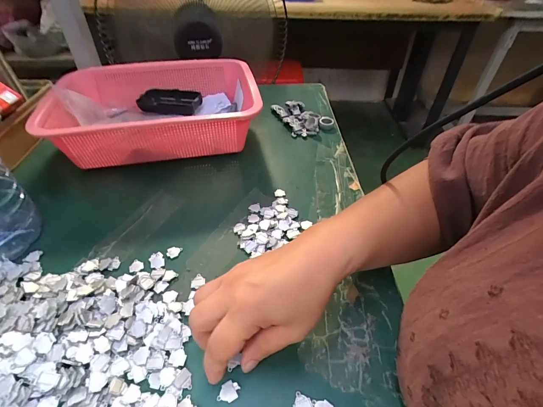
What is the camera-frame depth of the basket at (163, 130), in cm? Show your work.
Edges: (24, 126), (261, 99)
Physical span parallel to the image plane ≈ 38.1 cm
Apparent span = sqrt((261 - 24)^2 + (126 - 99)^2) = 239 px
Focal length ≈ 300 px
Distance = focal length * physical span / apparent span = 300 * 38.1 / 239 = 47.8 cm
